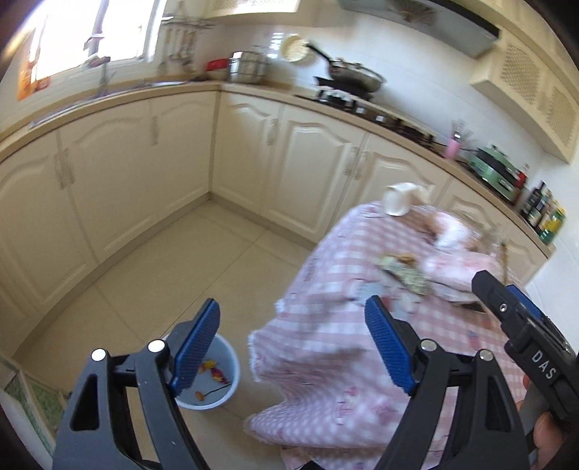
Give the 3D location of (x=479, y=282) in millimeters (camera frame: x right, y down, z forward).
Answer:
(131, 29, 112)

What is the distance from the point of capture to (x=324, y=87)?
0.922 meters

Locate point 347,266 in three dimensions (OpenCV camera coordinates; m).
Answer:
(0.067, 0.030, 0.259)

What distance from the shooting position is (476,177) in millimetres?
821

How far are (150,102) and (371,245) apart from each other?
99.1 cm

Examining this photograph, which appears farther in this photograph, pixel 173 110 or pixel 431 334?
pixel 173 110

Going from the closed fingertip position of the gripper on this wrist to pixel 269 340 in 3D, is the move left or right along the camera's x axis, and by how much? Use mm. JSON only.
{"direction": "left", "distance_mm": 40}

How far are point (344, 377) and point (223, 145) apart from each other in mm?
1283

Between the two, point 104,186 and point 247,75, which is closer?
point 104,186

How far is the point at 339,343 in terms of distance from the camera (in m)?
0.218

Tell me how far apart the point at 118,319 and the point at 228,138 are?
3.595 feet

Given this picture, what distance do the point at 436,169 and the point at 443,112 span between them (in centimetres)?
65.3

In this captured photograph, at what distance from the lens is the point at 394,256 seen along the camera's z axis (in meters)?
0.284

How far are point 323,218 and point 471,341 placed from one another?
0.995m

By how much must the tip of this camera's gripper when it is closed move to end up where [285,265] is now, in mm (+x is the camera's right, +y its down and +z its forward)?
(-31, 93, 1075)

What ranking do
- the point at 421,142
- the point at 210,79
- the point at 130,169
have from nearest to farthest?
the point at 130,169 < the point at 421,142 < the point at 210,79

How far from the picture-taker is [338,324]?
0.229m

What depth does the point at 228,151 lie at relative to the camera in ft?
3.884

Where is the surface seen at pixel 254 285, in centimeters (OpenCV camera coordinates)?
(-17.7, 21.5, 105.9)

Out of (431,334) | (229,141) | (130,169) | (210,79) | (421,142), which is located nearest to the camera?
(431,334)

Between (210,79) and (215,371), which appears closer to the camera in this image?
(215,371)

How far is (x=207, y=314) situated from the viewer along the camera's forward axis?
96 mm

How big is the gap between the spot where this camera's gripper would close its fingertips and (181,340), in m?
0.071

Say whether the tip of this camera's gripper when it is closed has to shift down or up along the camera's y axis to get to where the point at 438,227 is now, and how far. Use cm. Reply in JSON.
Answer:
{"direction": "up", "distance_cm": 6.2}

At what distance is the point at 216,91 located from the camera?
37.99 inches

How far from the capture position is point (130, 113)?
605 mm

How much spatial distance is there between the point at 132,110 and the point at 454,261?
107.6 cm
